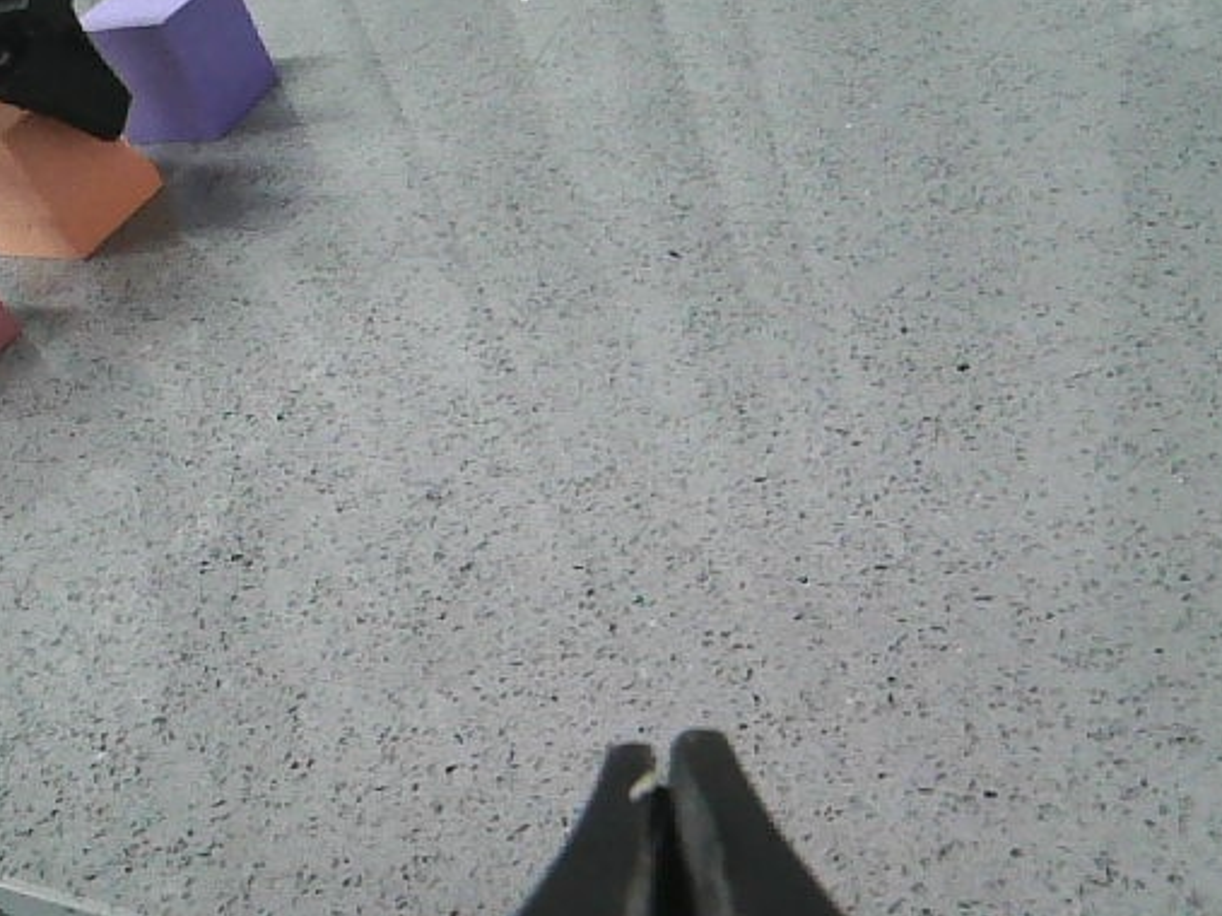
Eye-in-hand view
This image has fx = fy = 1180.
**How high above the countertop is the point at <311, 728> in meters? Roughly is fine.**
0.00

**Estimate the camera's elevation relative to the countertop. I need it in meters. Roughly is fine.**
0.24

